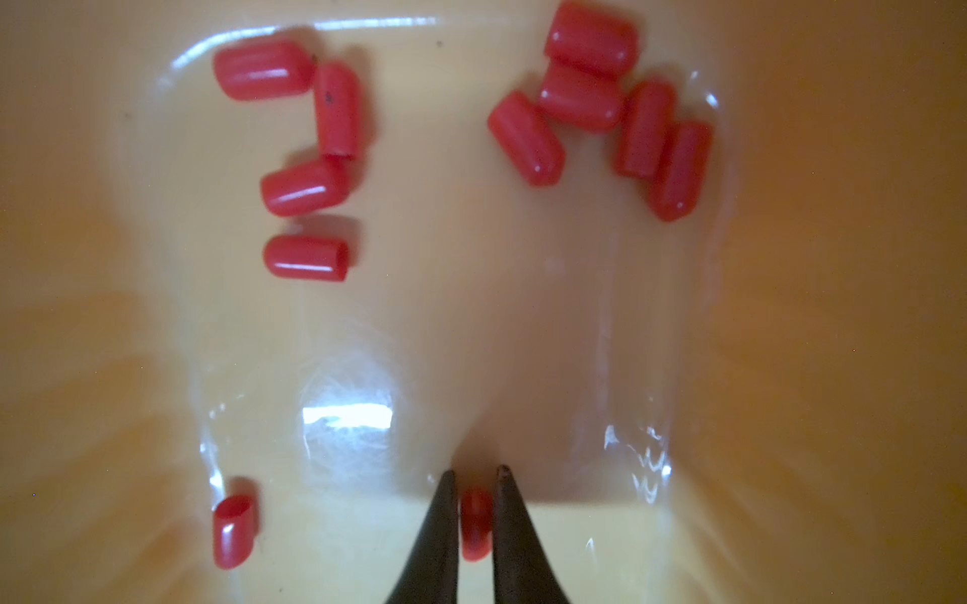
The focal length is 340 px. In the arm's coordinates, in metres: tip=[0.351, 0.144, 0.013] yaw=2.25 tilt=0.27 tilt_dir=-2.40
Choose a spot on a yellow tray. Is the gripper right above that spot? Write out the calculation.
Yellow tray: pixel (471, 340)
Going straight down, the gripper lands at: (476, 482)
Error right in the picture ≈ -0.002 m
Error up in the picture ≈ 0.041 m
Picture right, in the arm's axes = (cos(yaw), sin(yaw)) = (cos(2.25), sin(2.25)) = (-0.628, 0.778)
Picture up, in the arm's axes = (-sin(yaw), cos(yaw)) = (-0.778, -0.628)
Move = error right · picture right + error up · picture up = -0.002 · (-0.628, 0.778) + 0.041 · (-0.778, -0.628) = (-0.031, -0.027) m
Target = tip + move = (0.351, 0.144) + (-0.031, -0.027) = (0.320, 0.117) m
Length of the move = √((-0.031)² + (-0.027)²) = 0.041 m
Lined up (within 0.02 m)? 0.041 ≥ 0.02, so no
